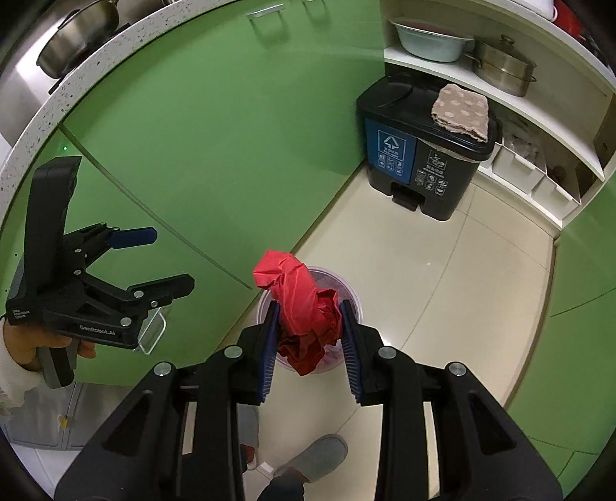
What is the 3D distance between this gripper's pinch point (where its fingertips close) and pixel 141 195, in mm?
308

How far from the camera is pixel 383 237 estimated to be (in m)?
0.787

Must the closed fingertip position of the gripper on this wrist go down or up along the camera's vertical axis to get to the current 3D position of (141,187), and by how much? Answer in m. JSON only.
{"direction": "up", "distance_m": 0.127}

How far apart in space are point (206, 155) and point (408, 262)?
66.1cm

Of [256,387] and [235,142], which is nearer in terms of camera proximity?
[256,387]

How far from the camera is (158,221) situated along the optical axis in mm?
326

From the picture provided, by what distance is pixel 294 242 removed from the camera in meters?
0.758

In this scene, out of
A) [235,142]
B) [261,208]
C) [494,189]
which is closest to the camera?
[235,142]

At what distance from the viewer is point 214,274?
51.1 cm

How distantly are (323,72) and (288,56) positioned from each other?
0.423 ft

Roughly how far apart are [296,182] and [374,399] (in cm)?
58.0

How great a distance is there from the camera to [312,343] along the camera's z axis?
112 millimetres

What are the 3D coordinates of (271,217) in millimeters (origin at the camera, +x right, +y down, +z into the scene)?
(-90, -80, 591)

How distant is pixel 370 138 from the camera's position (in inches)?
26.31

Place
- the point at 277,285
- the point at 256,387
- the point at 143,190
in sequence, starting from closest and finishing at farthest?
the point at 256,387 < the point at 277,285 < the point at 143,190

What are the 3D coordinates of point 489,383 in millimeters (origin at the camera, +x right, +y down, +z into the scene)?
(576, 424, 494)

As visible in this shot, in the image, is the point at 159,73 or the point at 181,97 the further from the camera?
the point at 181,97

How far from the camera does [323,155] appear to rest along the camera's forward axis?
628 mm

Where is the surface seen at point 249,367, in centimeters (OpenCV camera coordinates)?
(-2.0, 4.0, 7.2)

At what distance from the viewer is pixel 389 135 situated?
596 millimetres

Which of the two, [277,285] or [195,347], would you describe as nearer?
[277,285]

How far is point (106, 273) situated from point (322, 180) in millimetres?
613

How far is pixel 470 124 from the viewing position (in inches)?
16.81

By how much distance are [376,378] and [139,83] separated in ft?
1.179

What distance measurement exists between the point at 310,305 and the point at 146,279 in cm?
38.2

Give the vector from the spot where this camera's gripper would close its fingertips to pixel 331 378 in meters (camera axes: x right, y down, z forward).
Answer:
(0.071, 0.345, 0.498)

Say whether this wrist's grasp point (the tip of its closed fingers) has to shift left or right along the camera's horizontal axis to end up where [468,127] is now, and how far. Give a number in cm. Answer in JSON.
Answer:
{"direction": "right", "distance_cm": 39.5}
